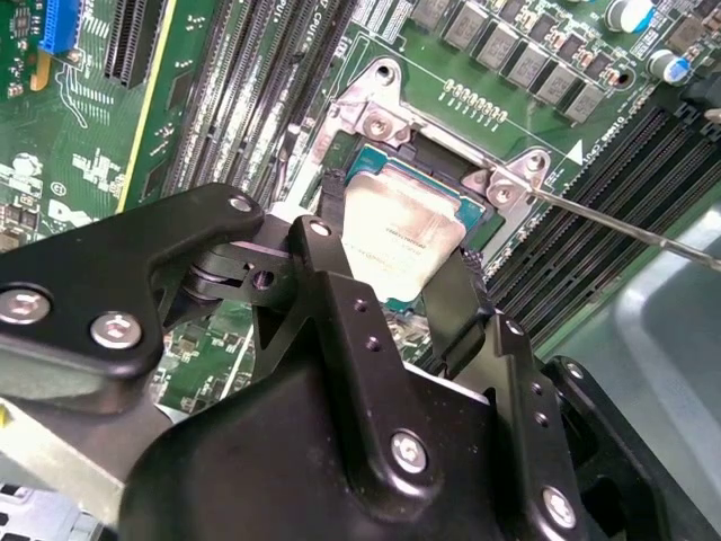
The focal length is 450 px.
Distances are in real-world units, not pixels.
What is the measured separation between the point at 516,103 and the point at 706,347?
0.10m

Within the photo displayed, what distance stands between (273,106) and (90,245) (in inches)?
3.11

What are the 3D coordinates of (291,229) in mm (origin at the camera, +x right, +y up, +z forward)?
(-17, 10, 114)

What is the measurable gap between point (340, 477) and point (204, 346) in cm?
15.2

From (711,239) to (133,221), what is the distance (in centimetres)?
17.7

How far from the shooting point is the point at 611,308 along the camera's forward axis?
173 mm

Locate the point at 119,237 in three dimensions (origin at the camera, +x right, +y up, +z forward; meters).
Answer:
(-0.042, 0.005, 0.078)

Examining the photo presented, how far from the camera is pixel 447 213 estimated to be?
5.78 inches

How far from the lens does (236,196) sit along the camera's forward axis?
10.5 centimetres

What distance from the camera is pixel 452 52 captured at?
0.13 m

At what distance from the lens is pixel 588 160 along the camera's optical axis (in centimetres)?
14.3

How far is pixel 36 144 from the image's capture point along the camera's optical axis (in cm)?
14.7

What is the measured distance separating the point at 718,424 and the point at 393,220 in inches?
4.37

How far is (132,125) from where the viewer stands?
142 mm

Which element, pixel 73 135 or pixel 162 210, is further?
pixel 73 135

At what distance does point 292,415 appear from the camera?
6.6 cm

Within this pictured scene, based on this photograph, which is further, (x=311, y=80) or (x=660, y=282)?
(x=660, y=282)

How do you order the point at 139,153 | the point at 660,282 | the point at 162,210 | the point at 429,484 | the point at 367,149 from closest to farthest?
the point at 429,484
the point at 162,210
the point at 139,153
the point at 367,149
the point at 660,282

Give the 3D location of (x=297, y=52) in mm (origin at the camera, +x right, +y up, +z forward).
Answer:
(-17, 61, 126)

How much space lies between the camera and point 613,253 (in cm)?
16.0

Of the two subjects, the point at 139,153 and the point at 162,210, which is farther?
the point at 139,153

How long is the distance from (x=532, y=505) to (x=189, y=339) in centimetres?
16.4

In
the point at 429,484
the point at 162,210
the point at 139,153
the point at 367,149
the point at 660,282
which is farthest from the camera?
the point at 660,282
